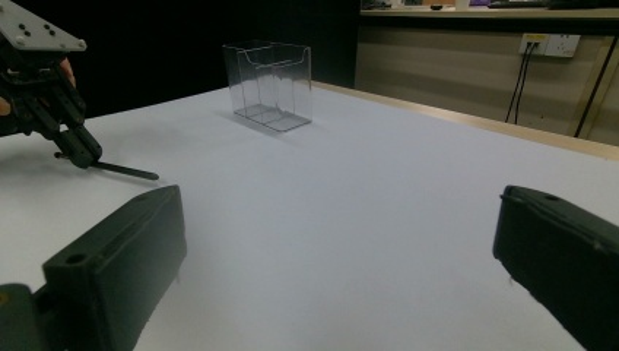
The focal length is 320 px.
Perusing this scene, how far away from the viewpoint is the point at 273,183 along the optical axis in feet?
1.030

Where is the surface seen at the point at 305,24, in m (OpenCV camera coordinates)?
(-0.011, -0.532, 1.117)

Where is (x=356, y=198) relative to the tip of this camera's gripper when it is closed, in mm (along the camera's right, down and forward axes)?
(34, 14, 173)

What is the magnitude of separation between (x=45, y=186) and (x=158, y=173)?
0.373 feet

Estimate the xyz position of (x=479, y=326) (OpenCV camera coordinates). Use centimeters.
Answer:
(9.4, 8.3, 17.3)

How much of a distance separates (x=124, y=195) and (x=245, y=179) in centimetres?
11.8

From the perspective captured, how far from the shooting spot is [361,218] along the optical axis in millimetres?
259

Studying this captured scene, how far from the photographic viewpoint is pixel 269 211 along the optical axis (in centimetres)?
27.5

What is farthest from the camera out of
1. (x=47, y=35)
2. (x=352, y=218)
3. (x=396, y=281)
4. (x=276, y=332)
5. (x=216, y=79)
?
(x=216, y=79)

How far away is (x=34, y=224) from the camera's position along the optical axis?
0.276m

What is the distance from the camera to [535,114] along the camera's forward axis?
1.269 meters

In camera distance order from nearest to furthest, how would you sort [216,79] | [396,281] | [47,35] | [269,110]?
[396,281] < [47,35] < [269,110] < [216,79]

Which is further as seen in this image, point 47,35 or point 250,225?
point 47,35

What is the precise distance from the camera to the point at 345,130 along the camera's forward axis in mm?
416

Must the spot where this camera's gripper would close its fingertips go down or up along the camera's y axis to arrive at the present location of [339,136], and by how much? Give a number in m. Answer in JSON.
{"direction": "up", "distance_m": 0.055}

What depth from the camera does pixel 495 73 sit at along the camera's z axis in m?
1.305

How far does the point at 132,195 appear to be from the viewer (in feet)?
1.014

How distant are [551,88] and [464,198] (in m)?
1.262

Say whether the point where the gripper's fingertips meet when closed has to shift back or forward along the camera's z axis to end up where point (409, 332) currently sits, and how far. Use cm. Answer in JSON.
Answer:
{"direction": "forward", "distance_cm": 6.0}

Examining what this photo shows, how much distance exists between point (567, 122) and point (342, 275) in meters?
1.419

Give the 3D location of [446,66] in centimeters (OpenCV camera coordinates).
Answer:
(62.2, -49.1, 143.3)

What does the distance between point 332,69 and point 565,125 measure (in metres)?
0.931

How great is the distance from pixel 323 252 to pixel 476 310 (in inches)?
3.97

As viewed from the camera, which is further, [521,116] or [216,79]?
[521,116]

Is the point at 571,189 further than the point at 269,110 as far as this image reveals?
No

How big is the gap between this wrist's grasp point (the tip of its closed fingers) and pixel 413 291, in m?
0.119

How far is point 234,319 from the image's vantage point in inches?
7.34
